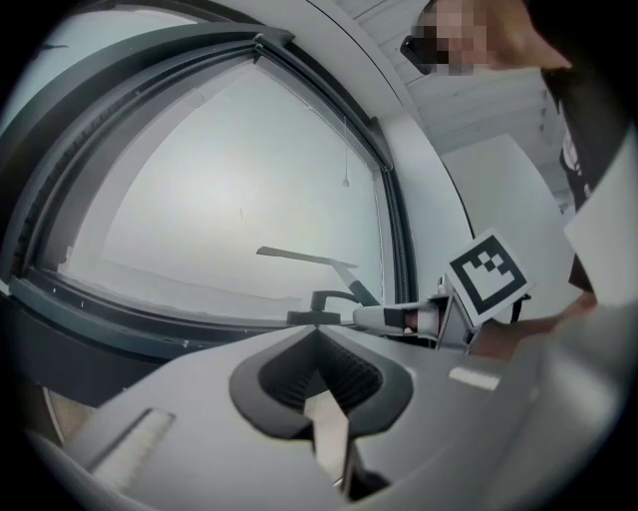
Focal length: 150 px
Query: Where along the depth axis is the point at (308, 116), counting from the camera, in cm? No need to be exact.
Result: It's about 43 cm away.
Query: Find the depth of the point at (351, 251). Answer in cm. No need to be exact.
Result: Somewhere near 43 cm.
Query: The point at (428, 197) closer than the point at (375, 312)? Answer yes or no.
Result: no
